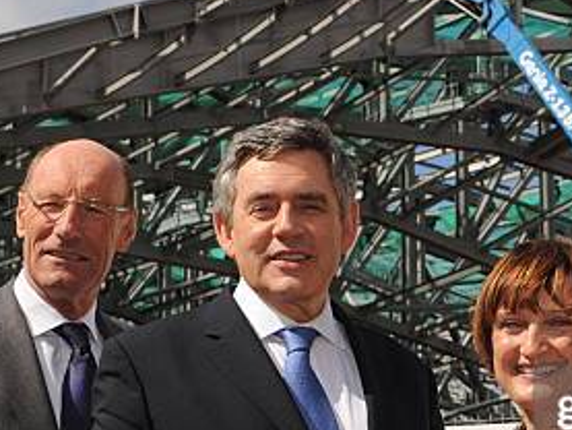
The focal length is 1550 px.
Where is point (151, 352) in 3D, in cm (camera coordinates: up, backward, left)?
(-27, -305, 26)

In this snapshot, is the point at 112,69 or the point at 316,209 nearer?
the point at 316,209

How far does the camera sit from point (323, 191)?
313 centimetres

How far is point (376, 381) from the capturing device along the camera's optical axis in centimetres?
314

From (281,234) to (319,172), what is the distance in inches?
6.3

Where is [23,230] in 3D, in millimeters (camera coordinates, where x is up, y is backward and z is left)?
(-39, -3822, 634)

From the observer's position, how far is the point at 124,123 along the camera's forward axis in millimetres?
20811

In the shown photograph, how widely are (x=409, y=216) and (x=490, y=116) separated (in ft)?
11.8

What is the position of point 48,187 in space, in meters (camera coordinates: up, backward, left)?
(0.07, -3.75, 0.56)

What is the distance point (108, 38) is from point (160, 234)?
9.65 metres

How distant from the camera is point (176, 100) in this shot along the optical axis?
21129 millimetres

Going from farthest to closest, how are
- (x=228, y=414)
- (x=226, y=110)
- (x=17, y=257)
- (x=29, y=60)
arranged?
(x=17, y=257)
(x=226, y=110)
(x=29, y=60)
(x=228, y=414)

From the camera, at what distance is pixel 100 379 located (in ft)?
10.1

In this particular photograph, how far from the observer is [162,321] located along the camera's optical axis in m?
3.17

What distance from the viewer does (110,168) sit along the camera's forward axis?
381 cm

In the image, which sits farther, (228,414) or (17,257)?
(17,257)

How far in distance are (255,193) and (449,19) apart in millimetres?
18237

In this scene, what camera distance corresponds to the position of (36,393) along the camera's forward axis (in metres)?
3.59

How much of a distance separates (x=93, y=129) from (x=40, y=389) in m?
17.2

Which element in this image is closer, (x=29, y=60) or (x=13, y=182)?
(x=29, y=60)

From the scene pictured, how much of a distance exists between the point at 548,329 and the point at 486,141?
19113 millimetres

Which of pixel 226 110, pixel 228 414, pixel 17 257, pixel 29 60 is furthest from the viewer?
pixel 17 257

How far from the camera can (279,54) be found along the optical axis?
1900cm
